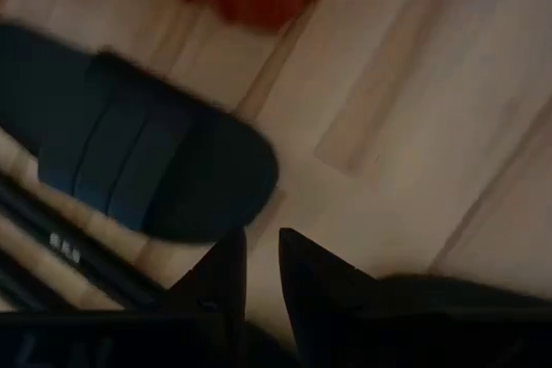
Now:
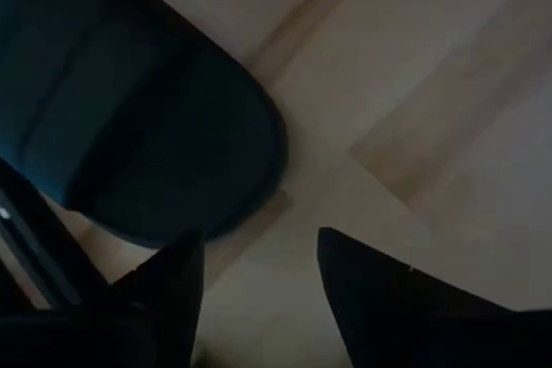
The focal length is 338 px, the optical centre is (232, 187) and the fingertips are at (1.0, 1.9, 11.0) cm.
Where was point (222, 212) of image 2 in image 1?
[243, 211]
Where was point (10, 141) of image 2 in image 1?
[102, 193]
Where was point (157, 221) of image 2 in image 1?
[200, 228]
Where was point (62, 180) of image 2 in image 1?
[141, 212]
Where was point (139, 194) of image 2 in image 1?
[183, 213]
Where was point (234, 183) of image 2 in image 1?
[246, 190]
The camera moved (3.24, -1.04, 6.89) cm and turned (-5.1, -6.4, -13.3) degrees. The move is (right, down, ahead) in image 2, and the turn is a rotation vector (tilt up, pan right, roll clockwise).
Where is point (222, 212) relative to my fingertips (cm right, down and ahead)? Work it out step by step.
Same point in image 1: (243, 211)
Lens distortion: small
With the camera's turn undone = (243, 211) rotated by (5.1, 6.4, 13.3) degrees = (278, 187)
Parallax in x = 278 - 222 = 56 px
Pixels from centre = 278 - 232 = 46 px
Depth = (focal length * move right - pixels from centre * move ahead) / parallax = (338 * 3.24 - 46 * 6.89) / 56 = (1095.12 - 316.94) / 56 = 778.18 / 56 = 13.9 cm
Right of the camera = (x - centre x) * depth / focal length = (222 - 232) * 13.9 / 338 = -0.4 cm
Down from the camera = (y - centre y) * depth / focal length = (212 - 187) * 13.9 / 338 = 1.0 cm
Offset = (right, down, depth) - fingertips = (-0.4, 1.0, 13.9) - (1.0, 1.9, 11.0) = (-1.4, -0.9, 2.9) cm
Between the fingers? no
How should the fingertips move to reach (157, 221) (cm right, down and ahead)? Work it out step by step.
Same point in image 1: (200, 228)
Lens distortion: small
With the camera's turn undone = (200, 228) rotated by (5.1, 6.4, 13.3) degrees = (233, 194)
Parallax in x = 233 - 157 = 76 px
Pixels from centre = 233 - 232 = 1 px
Depth = (focal length * move right - pixels from centre * move ahead) / parallax = (338 * 3.24 - 1 * 6.89) / 76 = (1095.12 - 6.89) / 76 = 1088.23 / 76 = 14.3 cm
Right of the camera = (x - centre x) * depth / focal length = (157 - 232) * 14.3 / 338 = -3.2 cm
Down from the camera = (y - centre y) * depth / focal length = (221 - 187) * 14.3 / 338 = 1.4 cm
Offset = (right, down, depth) - fingertips = (-3.2, 1.4, 14.3) - (1.0, 1.9, 11.0) = (-4.2, -0.5, 3.3) cm
Between the fingers? no
